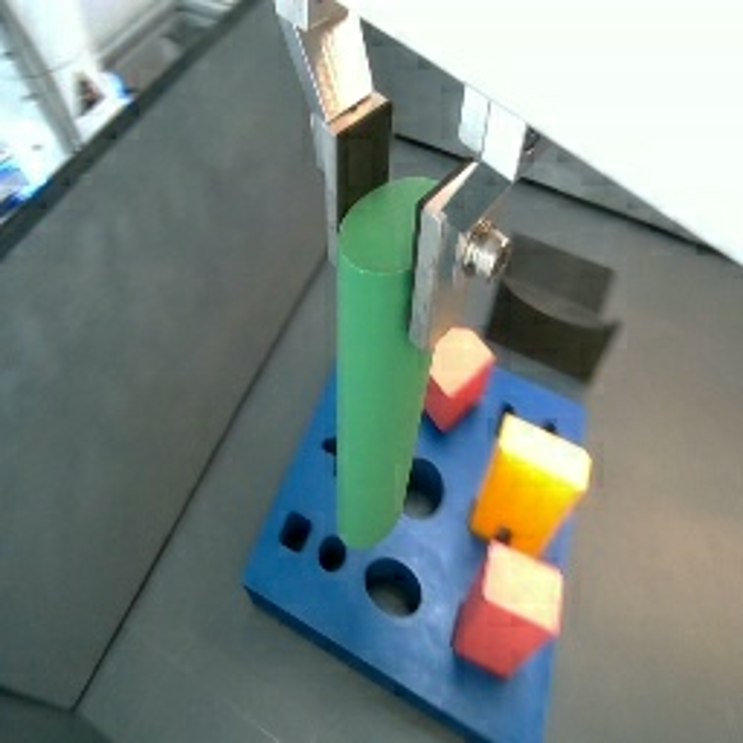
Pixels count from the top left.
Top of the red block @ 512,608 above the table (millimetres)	151
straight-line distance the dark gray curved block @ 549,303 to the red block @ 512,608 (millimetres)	356
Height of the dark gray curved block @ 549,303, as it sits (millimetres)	63
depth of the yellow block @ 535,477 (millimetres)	285
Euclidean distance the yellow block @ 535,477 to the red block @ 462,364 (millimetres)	109
